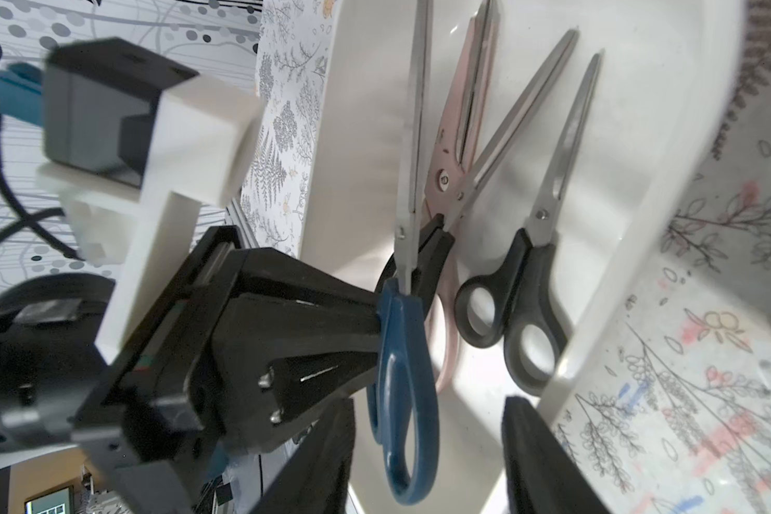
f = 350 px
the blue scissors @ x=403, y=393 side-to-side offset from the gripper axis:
left by 0.4 inches
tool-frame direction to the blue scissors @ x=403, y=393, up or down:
down
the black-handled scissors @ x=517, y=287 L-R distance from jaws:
right by 1.6 inches
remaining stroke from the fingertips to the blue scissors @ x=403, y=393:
0.9 inches
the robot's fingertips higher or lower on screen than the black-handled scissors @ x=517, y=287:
lower
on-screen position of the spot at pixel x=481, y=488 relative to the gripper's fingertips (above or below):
below
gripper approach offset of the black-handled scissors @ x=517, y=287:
2.8 inches
